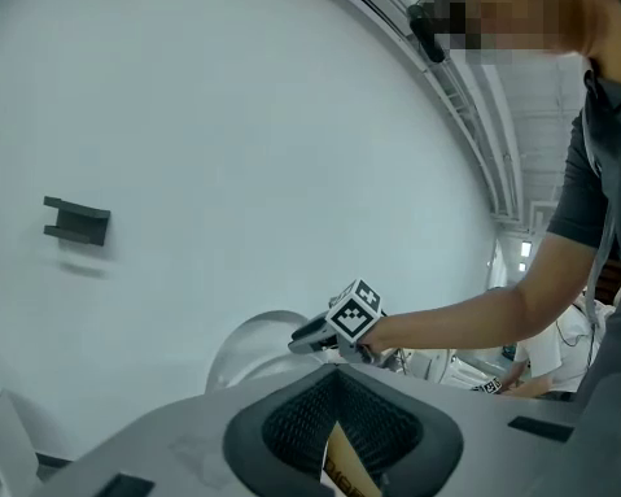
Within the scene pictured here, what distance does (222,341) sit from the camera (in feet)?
1.142

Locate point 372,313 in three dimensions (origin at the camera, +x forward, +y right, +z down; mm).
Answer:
(290, 99, 103)

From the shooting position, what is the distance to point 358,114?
0.765m

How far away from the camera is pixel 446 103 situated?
1.082m

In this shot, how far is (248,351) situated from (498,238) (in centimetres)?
420.0

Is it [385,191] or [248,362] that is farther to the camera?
[385,191]

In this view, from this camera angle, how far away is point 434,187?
3.725ft

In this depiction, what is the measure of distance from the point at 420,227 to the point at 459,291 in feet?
3.411

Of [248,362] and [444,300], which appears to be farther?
[444,300]

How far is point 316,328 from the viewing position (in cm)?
39.7

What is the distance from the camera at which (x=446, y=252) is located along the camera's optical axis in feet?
4.165

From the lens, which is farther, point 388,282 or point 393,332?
point 388,282

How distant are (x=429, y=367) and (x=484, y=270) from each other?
223.0 cm

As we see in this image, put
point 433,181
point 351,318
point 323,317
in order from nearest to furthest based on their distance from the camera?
point 351,318, point 323,317, point 433,181

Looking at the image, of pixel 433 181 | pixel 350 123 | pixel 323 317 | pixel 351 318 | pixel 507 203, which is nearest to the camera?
pixel 351 318

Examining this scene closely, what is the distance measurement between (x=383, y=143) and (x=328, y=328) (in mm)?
889

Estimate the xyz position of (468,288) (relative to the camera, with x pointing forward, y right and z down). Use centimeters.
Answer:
(171.8, 172.8, 41.1)

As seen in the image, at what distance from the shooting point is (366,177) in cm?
80.1

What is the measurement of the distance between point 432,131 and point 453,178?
0.428 meters

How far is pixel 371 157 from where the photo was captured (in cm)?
81.5

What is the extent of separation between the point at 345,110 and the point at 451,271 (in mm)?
1417

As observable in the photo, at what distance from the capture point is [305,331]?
1.303 ft

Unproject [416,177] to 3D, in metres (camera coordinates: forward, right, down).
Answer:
(1.014, 0.604, -0.427)
